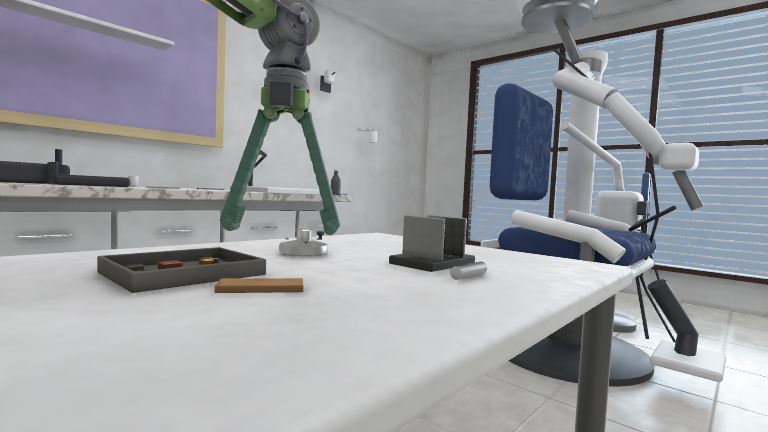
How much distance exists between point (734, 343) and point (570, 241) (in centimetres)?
180.5

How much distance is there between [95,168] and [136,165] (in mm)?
281

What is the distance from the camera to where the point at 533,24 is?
9.073ft

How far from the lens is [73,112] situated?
2.89 metres

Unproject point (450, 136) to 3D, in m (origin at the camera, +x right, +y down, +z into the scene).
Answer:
(0.949, -1.135, 5.826)

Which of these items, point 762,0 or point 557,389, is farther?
point 762,0

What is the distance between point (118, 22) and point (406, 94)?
3.56m

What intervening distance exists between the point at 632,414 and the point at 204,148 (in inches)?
143.71

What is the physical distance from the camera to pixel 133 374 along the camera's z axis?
1.118 feet

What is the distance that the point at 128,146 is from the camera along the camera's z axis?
325.4cm

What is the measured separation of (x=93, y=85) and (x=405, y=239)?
10.263 feet

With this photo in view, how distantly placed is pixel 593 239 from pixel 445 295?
1.68 metres

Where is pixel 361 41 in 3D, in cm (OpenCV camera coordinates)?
(-27.8, -215.5, 504.0)

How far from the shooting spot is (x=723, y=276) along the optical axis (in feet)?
12.44

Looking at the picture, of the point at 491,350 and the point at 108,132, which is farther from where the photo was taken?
the point at 108,132

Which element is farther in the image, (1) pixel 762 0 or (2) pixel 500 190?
(1) pixel 762 0

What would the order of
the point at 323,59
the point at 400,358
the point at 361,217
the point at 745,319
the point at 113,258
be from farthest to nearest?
the point at 361,217, the point at 323,59, the point at 745,319, the point at 113,258, the point at 400,358

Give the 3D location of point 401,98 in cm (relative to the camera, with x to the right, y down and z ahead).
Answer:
(24.3, -163.4, 567.7)

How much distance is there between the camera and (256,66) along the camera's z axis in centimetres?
402.4

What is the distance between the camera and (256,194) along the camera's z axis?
2.92 metres

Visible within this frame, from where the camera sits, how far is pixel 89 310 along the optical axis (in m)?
0.50

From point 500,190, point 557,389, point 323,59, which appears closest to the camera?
point 557,389

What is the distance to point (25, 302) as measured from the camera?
1.712 ft
